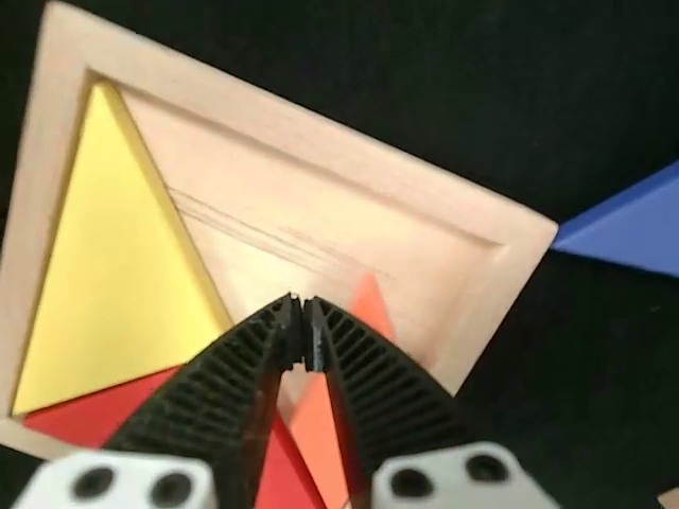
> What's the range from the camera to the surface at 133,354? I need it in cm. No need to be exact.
13 cm.
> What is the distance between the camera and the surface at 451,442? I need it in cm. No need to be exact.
8 cm.
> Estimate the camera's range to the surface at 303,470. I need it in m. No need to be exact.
0.14 m.
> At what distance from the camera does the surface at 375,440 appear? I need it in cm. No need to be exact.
8 cm.
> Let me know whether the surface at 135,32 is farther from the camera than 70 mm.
Yes.
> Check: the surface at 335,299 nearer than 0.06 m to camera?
No.
